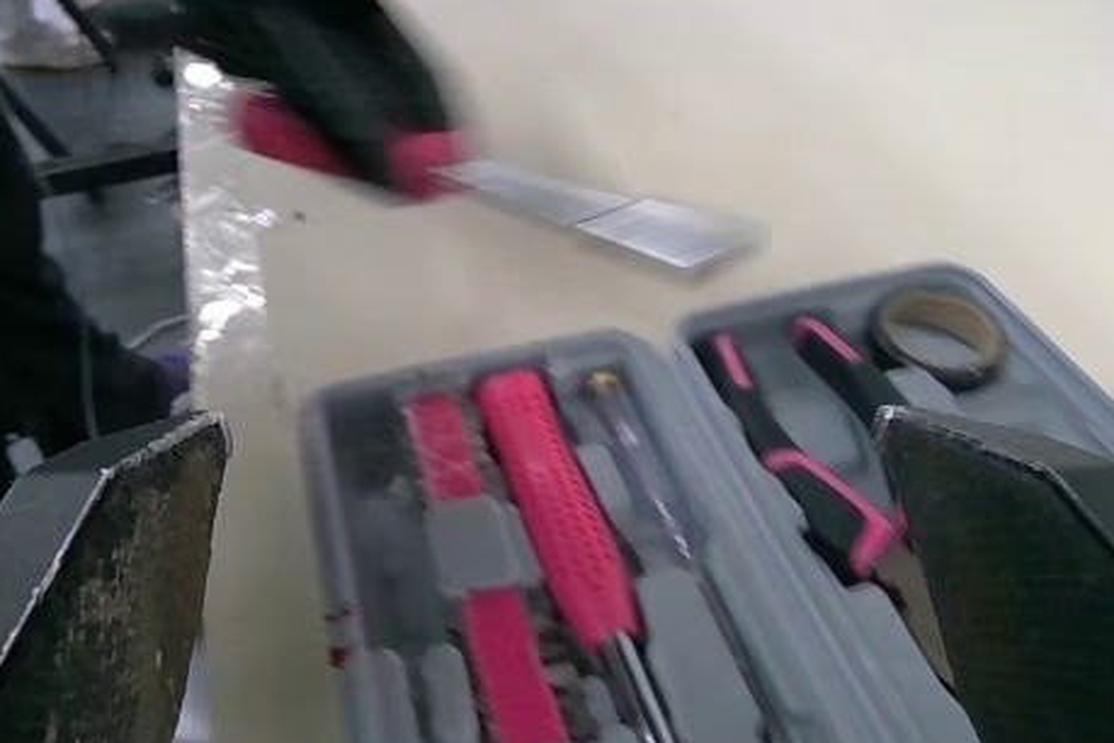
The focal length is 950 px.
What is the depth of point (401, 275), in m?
0.387
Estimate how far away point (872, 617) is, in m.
0.245
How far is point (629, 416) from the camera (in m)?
0.308
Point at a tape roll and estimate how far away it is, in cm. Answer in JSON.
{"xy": [923, 309], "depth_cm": 33.2}
